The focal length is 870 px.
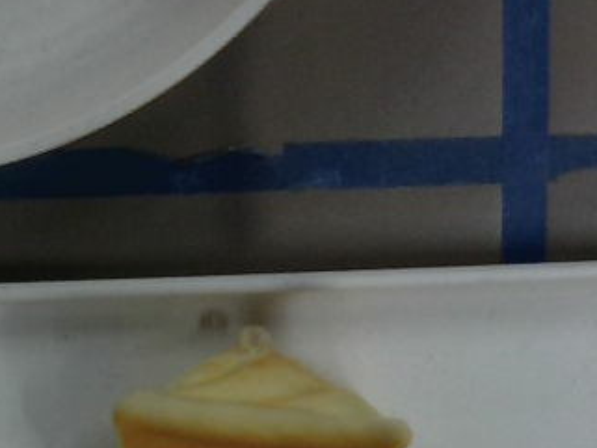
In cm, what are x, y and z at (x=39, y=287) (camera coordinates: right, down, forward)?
(-5.3, 1.3, 17.4)

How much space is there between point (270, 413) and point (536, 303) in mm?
70

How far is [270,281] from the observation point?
0.178 metres

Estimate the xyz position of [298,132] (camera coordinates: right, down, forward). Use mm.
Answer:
(0, -19, 182)

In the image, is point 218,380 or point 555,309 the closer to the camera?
point 218,380

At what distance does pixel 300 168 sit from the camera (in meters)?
0.183

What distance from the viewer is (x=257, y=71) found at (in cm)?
18.1

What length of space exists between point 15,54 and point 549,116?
0.109m

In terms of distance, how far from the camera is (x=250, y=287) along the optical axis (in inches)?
6.99

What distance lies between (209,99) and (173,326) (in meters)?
0.048

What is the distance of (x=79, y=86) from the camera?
0.159 meters

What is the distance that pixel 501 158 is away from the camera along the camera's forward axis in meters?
0.187

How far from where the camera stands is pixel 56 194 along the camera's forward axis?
18.0cm

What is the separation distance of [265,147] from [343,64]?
2.3cm

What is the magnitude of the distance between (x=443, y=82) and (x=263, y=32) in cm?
3.9

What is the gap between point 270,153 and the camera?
0.599ft

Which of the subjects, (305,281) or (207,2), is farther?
(305,281)

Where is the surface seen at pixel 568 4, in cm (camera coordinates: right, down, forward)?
(5.5, -4.5, 18.5)

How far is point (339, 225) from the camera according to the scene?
0.608 feet

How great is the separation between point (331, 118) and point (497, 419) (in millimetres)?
76
